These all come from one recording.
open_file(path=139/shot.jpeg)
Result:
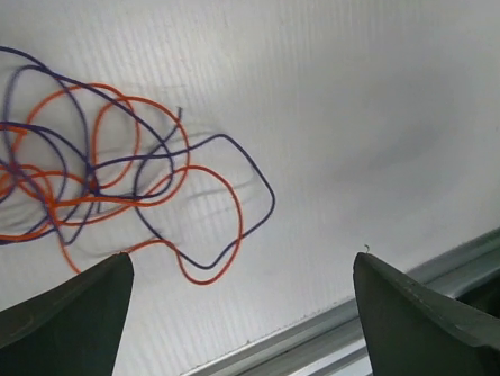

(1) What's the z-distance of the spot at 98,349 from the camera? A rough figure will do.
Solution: 11 centimeters.
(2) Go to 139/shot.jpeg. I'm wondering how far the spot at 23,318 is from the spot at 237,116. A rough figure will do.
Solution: 17 centimeters.
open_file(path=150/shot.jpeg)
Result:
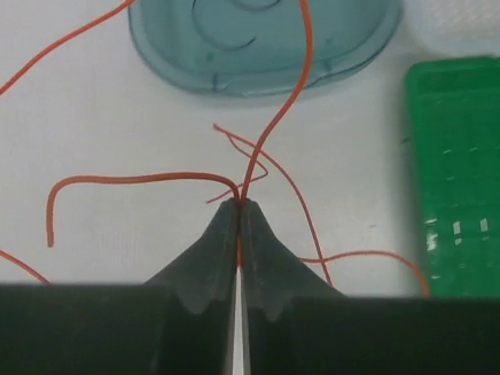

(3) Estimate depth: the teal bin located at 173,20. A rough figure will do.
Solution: 48 centimeters.
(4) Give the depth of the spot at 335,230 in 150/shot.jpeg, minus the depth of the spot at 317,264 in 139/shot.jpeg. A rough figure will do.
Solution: 17 centimeters.
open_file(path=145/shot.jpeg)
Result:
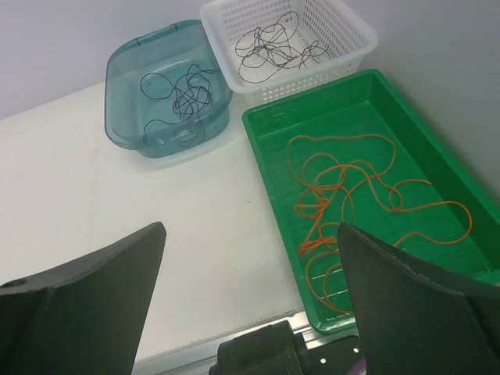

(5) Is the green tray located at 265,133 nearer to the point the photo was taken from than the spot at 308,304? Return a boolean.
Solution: False
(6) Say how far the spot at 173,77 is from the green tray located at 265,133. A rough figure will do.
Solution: 33 centimeters.
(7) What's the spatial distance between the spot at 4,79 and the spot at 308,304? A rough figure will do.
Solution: 91 centimeters.
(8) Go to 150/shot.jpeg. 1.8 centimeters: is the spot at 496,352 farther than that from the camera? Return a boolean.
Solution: True
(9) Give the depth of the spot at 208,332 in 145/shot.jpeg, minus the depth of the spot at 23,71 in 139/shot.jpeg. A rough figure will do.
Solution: 21 centimeters.
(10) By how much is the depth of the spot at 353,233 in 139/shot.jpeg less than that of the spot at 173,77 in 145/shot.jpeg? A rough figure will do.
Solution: 46 centimeters.
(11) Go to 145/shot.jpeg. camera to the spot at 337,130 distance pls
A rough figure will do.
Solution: 55 centimeters.
